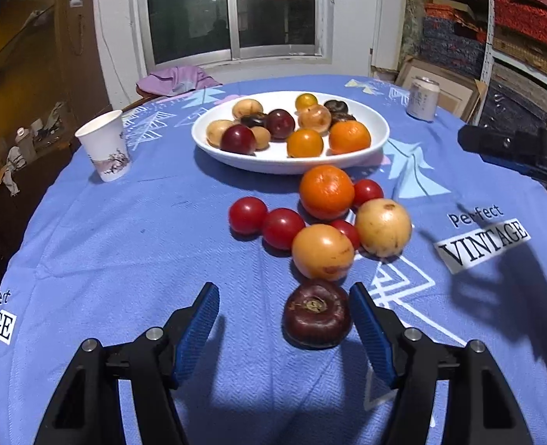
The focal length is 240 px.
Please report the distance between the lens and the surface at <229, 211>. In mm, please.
around 181 mm
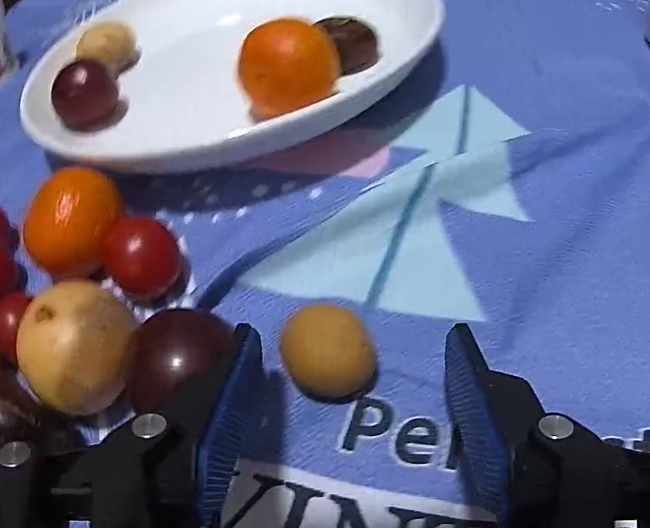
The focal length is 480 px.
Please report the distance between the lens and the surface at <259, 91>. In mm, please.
around 195 mm
